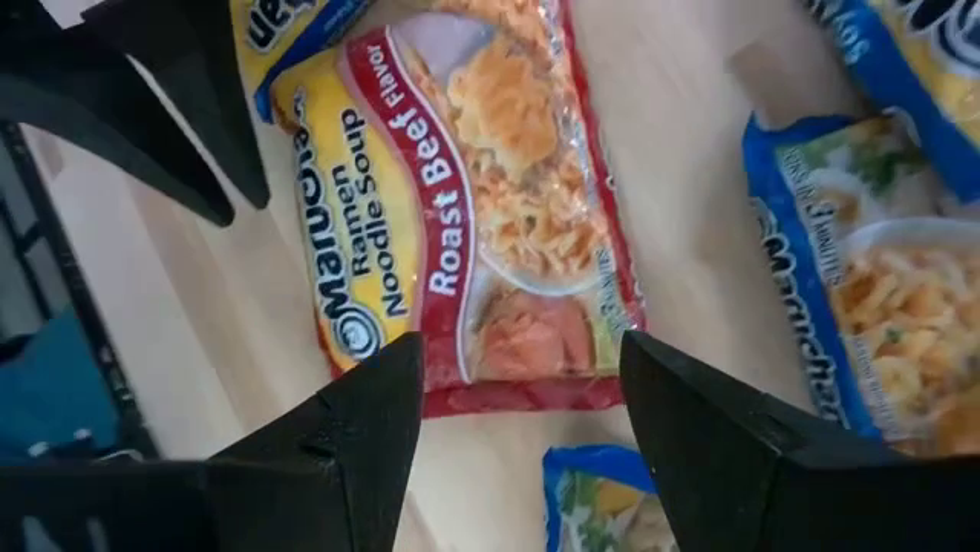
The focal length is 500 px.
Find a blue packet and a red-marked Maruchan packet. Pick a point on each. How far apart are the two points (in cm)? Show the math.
Blue packet: pixel (607, 515), depth ≈ 14.5 cm
Red-marked Maruchan packet: pixel (467, 247), depth ≈ 15.6 cm
Gap across the image ≈ 8.9 cm
Depth gap = 15.6 - 14.5 = 1.1 cm
Total distance = √(gap across the image² + depth gap²) = √(8.9² + 1.1²) = 9.0 cm
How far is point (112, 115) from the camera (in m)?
0.145
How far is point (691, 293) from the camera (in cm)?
15.5
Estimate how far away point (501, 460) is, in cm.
18.5
